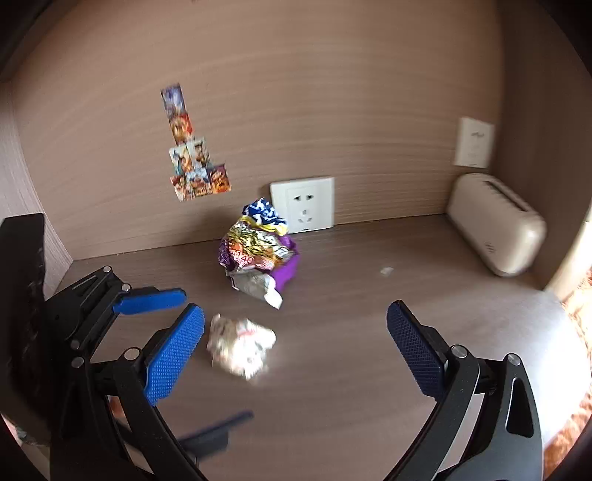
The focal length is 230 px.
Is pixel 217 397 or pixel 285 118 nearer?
pixel 217 397

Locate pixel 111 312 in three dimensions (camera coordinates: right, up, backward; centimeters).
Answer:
(-12.8, -4.8, -11.5)

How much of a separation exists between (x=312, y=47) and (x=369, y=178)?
0.194 m

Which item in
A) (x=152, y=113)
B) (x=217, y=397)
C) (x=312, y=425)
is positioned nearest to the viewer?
(x=312, y=425)

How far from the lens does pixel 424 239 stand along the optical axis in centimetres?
30.5

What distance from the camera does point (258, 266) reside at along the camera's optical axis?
23.9cm

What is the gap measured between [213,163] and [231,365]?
0.778 ft

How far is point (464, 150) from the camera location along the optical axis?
26.8cm

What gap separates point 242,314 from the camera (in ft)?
0.788

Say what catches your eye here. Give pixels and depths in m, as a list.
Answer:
- purple snack wrapper [259,252]: 0.261 m
- brown wooden desk [352,370]: 0.181 m

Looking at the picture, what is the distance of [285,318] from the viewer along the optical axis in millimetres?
233

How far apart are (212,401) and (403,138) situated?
1.251 feet

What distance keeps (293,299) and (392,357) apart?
12.6 centimetres

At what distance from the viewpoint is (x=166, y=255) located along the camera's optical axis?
0.331 meters

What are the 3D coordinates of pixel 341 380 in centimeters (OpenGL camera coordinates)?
(4.2, -12.4, -17.5)

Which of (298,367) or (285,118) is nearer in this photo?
(298,367)

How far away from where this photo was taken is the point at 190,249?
338 millimetres

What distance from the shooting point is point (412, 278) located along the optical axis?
25.6 centimetres
